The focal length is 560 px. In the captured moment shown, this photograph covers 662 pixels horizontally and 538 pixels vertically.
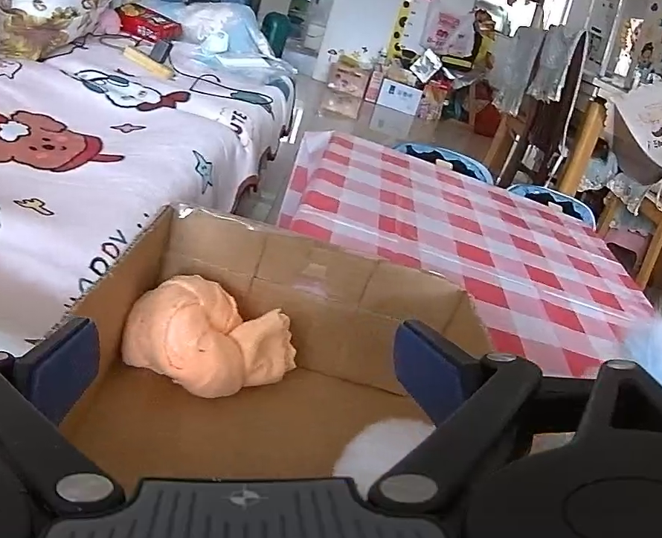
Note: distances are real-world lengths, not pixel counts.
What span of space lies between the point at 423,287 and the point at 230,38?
1.59 meters

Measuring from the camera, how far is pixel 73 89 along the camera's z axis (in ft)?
3.26

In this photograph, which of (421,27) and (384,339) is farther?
(421,27)

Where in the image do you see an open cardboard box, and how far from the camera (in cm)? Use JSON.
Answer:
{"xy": [341, 299], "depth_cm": 37.1}

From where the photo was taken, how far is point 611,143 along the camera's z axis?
6.766 feet

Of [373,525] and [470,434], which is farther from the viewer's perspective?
[470,434]

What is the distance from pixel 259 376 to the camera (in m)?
0.34

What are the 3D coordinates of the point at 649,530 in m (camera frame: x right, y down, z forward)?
(0.039, 0.032, 0.053)

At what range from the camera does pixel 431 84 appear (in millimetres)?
3993

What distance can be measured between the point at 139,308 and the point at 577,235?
85.2 centimetres

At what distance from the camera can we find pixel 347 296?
14.57 inches

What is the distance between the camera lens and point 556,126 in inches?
82.85

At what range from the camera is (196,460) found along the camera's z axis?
289 mm

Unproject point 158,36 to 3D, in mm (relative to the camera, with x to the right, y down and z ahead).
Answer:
(-549, -746, 1604)

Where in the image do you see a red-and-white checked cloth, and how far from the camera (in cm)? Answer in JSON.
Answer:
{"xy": [474, 242], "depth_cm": 74.4}

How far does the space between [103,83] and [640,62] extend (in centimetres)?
319.8

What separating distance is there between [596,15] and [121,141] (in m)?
5.29

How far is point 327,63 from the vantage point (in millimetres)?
4155
